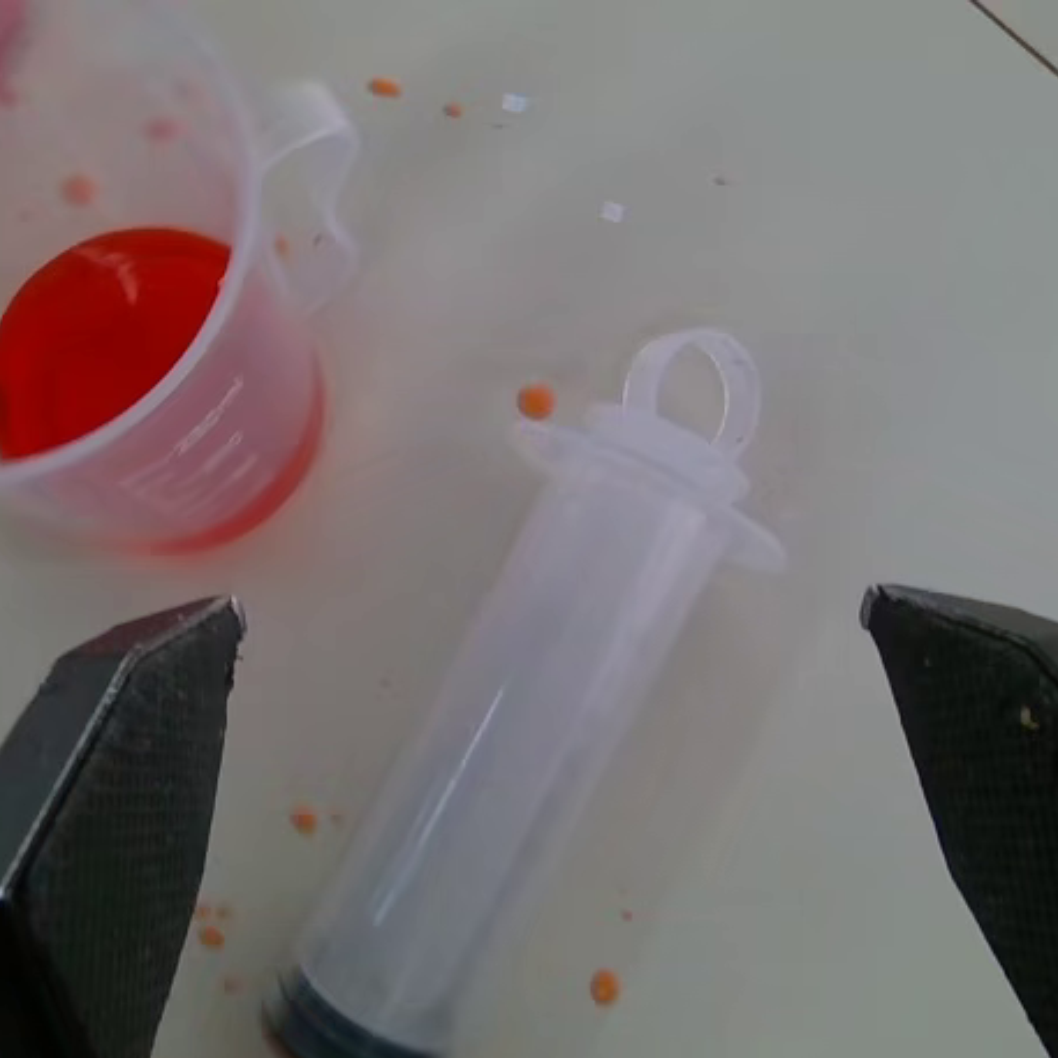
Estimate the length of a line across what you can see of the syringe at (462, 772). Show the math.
True span ≈ 17.3 cm
Opposite edges: (278, 1046), (745, 355)
Apparent span = √((745 − 278)² + (1046 − 355)²) = 834 px
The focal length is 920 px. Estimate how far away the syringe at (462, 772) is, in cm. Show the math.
Depth = focal length × true span ÷ apparent span = 920 × 17.3 ÷ 834 = 19.1 cm
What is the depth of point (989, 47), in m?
0.228
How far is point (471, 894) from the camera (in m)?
0.182
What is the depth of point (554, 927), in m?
0.183
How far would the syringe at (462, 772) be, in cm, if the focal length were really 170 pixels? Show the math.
Depth = focal length × true span ÷ apparent span = 170 × 17.3 ÷ 834 = 3.5 cm
